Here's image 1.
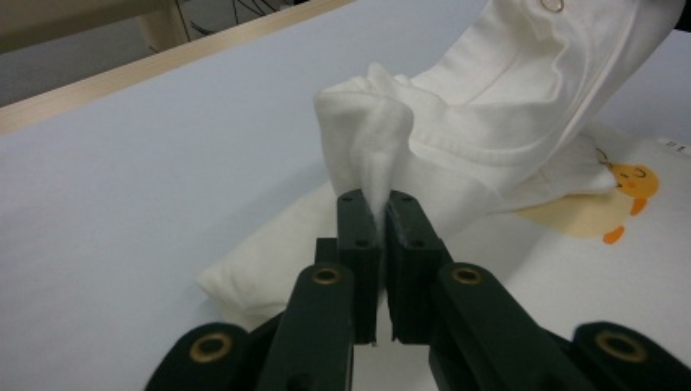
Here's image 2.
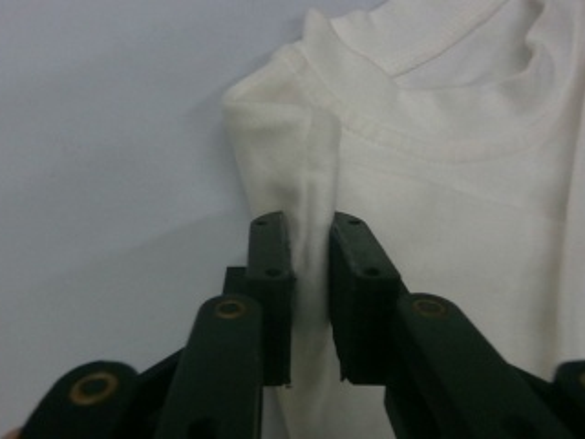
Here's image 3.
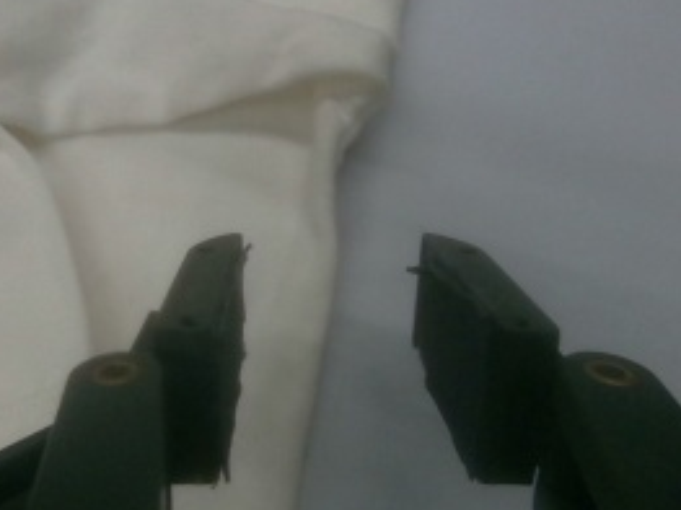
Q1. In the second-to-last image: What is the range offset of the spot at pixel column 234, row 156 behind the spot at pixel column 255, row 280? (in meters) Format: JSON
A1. {"answer_m": 0.036}

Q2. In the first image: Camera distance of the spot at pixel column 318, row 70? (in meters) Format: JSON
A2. {"answer_m": 0.330}

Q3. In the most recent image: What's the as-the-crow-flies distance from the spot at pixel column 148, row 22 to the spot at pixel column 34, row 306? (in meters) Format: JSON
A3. {"answer_m": 0.090}

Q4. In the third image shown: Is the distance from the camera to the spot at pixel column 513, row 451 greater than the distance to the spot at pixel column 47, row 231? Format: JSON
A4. {"answer": false}

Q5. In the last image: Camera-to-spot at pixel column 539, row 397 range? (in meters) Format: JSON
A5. {"answer_m": 0.073}

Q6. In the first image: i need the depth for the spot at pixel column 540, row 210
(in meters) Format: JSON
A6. {"answer_m": 0.206}

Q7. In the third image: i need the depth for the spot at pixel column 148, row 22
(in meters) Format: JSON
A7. {"answer_m": 0.161}

